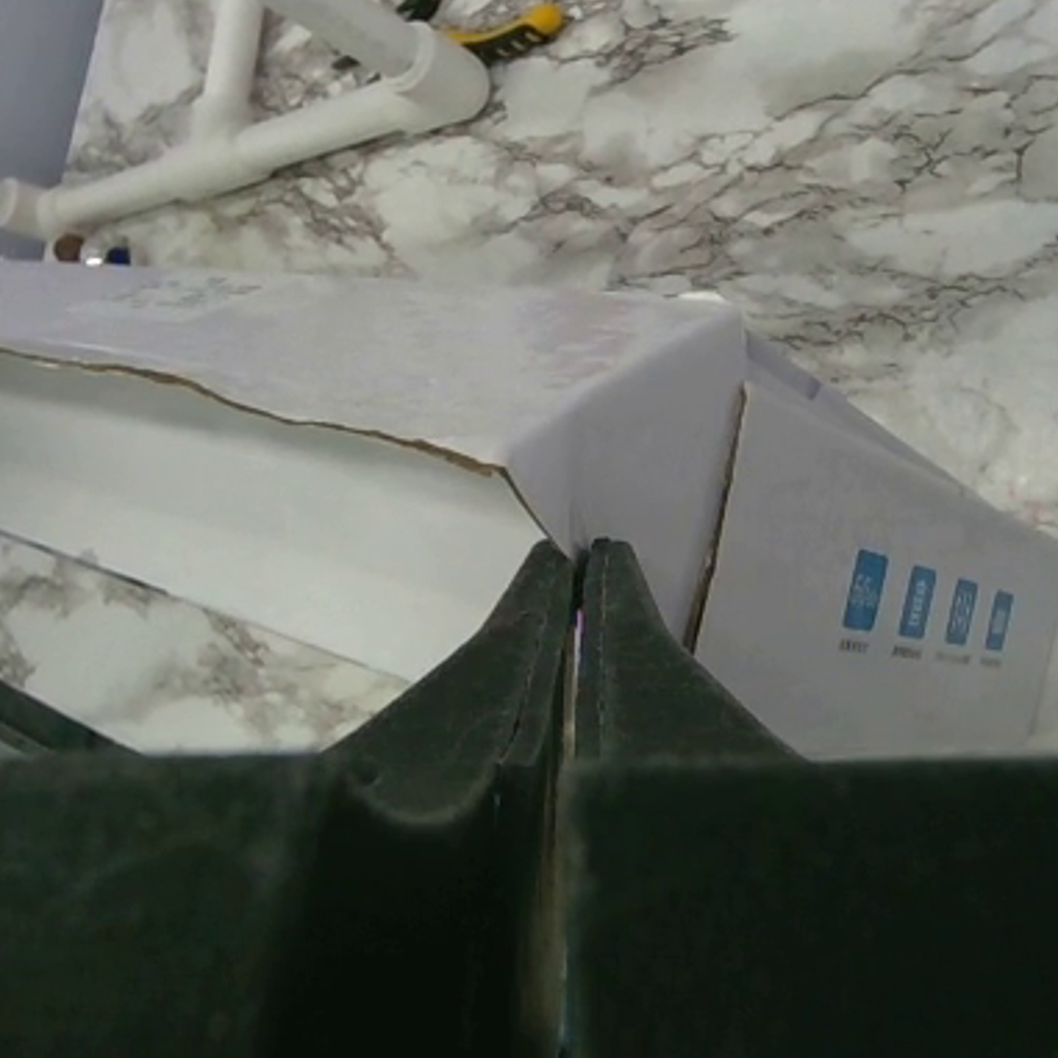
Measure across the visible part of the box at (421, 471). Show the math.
Actual size ≈ 7.1 cm
Edges: (383, 671), (456, 289)
Size in the image = √((456 - 383)² + (671 - 289)²) = 389 px
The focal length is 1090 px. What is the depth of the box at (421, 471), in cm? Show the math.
Distance = focal length · actual size / size in the image = 1090 · 7.1 / 389 = 19.9 cm
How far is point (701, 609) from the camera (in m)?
0.168
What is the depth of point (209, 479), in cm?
23.1
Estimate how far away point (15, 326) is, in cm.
24.5
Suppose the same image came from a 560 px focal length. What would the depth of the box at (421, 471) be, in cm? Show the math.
Distance = focal length · actual size / size in the image = 560 · 7.1 / 389 = 10.2 cm
